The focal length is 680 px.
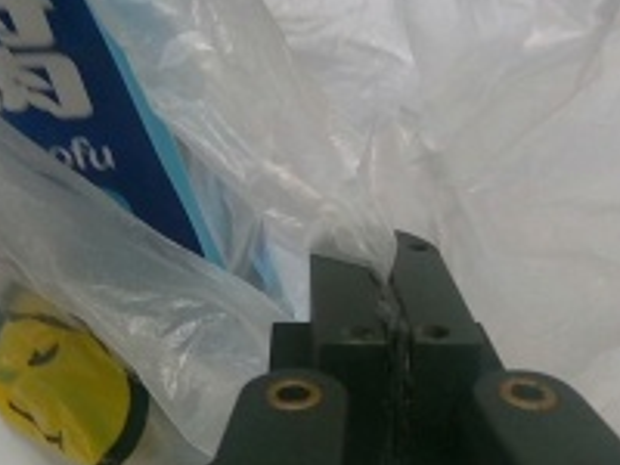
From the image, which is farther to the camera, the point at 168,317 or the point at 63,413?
the point at 63,413

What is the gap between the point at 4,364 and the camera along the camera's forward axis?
24.5 cm

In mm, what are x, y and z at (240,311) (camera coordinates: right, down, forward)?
(-14, 16, 132)

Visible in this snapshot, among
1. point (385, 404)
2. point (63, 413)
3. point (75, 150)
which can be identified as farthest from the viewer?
point (63, 413)

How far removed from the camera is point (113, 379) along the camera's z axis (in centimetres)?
22.6

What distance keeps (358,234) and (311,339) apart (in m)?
0.026

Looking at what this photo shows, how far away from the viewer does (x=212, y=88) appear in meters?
0.120

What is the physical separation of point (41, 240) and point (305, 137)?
6.2 cm

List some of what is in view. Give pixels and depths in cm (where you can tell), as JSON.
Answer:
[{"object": "yellow smiley", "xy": [51, 389], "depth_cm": 22.9}, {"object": "blue packet", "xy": [51, 75]}]

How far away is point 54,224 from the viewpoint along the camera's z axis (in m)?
0.142

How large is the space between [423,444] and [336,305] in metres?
0.021

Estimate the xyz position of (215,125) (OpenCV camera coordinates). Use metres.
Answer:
(-0.017, -0.019, 0.119)

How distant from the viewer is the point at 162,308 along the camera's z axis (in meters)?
0.140

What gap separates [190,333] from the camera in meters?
0.138

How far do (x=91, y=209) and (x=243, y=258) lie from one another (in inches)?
1.37

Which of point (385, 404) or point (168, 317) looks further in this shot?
point (168, 317)

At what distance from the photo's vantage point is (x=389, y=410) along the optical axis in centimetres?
8.1

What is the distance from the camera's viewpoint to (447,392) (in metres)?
0.079
